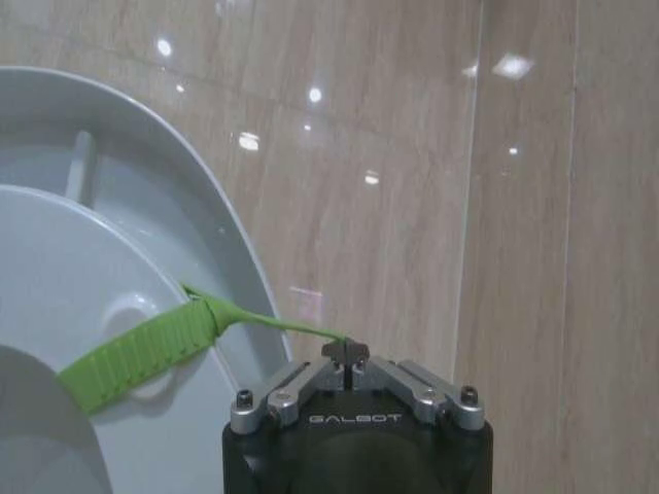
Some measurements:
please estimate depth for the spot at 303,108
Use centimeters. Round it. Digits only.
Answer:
69
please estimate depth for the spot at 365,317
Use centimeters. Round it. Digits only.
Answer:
68
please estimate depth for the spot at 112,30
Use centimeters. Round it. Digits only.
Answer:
66
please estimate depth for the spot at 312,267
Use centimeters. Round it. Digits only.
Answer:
67
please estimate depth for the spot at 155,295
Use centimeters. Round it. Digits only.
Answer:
18
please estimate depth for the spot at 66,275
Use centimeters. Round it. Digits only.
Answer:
18
